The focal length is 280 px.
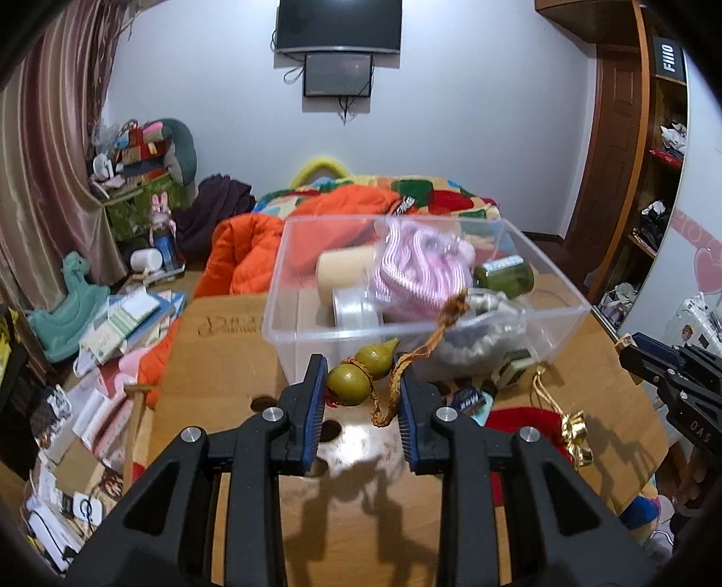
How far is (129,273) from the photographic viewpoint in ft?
4.474

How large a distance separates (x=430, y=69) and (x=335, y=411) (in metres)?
1.910

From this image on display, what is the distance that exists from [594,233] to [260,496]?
8.377ft

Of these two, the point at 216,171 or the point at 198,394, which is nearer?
the point at 198,394

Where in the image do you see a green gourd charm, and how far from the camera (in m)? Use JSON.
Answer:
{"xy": [357, 372], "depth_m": 0.107}

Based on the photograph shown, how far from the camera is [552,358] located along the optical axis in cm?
22.3

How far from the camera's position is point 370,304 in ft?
0.598

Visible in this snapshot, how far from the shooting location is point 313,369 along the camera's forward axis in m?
0.101

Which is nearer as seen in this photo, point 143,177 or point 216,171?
point 143,177

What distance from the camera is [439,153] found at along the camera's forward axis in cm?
166.5

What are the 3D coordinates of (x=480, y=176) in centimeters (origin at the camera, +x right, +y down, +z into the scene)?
(87.5, -84.6, 178.6)

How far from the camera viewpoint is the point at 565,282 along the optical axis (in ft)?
0.673

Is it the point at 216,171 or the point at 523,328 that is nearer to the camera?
the point at 523,328

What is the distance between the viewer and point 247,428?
67mm

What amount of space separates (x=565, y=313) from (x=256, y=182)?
185.3cm

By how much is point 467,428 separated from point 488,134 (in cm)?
208.8

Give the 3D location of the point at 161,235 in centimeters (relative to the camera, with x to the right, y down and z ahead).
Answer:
(-75.5, -21.2, 83.4)

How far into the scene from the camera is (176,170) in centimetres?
130.9
